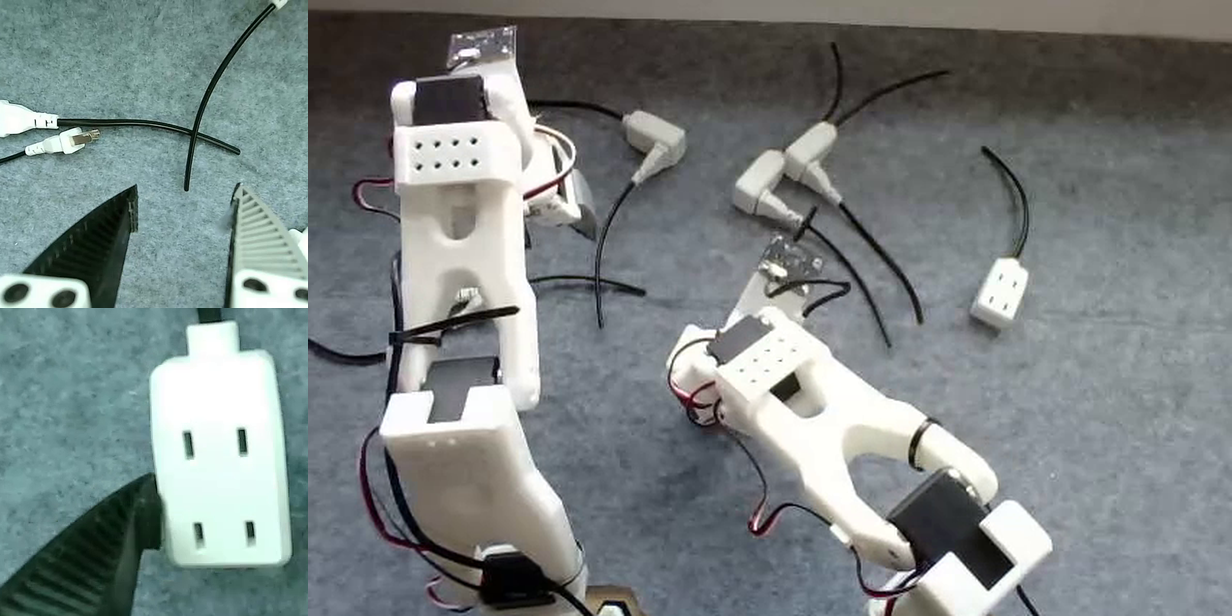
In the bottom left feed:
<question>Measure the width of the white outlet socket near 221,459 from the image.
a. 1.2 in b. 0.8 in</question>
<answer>a.</answer>
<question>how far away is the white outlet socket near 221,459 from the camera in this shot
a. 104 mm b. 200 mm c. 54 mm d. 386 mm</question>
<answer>a.</answer>
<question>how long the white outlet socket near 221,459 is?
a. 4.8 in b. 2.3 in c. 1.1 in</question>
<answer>b.</answer>
